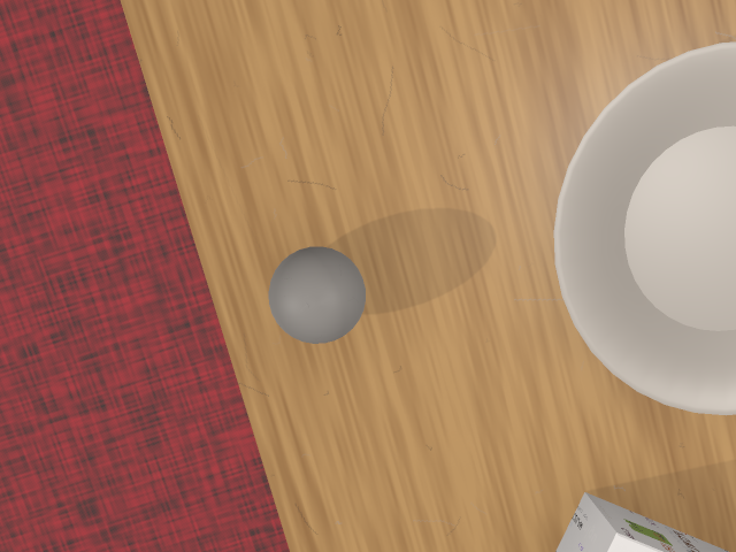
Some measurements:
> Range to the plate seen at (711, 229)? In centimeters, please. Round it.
45
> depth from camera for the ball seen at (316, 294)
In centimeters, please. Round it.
40
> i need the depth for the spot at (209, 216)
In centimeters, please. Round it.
43
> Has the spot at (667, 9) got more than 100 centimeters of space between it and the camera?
No.
